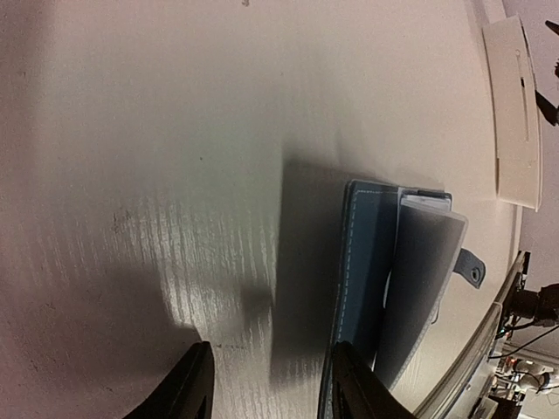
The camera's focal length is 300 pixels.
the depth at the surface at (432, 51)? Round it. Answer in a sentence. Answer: The depth at the surface at (432, 51) is 19 cm.
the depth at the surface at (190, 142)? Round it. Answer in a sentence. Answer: The depth at the surface at (190, 142) is 9 cm.
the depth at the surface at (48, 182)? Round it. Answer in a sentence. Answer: The depth at the surface at (48, 182) is 6 cm.
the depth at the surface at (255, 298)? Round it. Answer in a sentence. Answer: The depth at the surface at (255, 298) is 11 cm.
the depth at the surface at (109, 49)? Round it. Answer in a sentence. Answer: The depth at the surface at (109, 49) is 7 cm.
